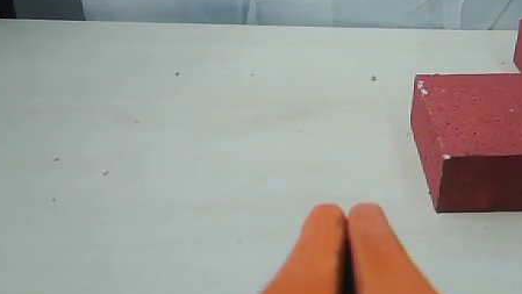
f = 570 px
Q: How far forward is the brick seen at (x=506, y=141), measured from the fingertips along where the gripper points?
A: 0.263 metres.
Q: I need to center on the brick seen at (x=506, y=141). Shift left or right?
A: Right.
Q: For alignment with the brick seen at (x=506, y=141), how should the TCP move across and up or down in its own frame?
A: 0.114 metres to the right, 0.097 metres down.
